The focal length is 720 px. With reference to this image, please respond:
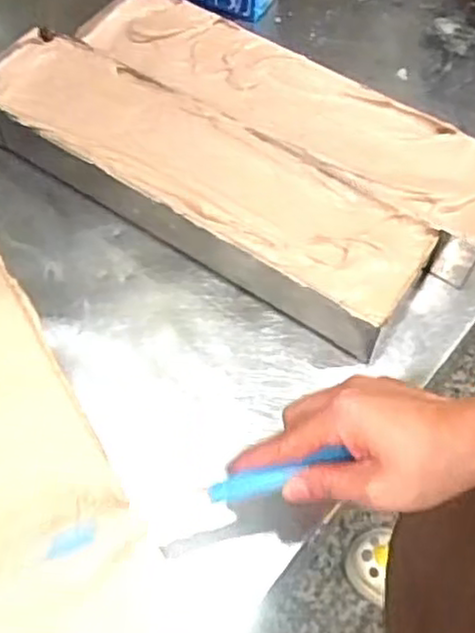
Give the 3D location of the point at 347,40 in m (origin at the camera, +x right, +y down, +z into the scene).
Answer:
(0.116, -0.292, 0.725)

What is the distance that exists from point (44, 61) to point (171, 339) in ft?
0.908

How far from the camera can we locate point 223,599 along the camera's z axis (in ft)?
1.634

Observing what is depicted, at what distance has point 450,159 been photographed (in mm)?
575

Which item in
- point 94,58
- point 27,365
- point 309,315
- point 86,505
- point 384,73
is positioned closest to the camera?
point 86,505

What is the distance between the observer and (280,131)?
592 millimetres

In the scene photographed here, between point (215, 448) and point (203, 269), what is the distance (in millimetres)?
144

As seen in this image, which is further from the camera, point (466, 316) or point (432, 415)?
point (466, 316)

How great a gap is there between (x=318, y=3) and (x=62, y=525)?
58.3 cm

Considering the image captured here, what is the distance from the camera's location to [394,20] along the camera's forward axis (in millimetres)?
733

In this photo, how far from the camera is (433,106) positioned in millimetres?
680

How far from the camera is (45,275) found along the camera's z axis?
1.923ft

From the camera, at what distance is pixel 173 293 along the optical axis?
0.583m

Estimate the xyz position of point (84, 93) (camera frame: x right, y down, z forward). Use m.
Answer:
(-0.130, -0.191, 0.605)

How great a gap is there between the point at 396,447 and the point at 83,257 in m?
0.322

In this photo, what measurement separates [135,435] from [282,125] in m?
0.278

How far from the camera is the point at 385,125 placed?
590 millimetres

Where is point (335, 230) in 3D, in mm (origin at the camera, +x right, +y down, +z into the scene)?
(74, -66, 536)

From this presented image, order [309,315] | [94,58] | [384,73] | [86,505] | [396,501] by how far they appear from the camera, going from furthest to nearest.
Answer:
[384,73]
[94,58]
[309,315]
[86,505]
[396,501]

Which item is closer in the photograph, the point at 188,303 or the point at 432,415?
the point at 432,415

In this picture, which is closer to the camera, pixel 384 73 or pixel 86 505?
pixel 86 505

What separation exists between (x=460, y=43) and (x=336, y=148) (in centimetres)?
25.3

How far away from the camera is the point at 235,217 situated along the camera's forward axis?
54.2 cm
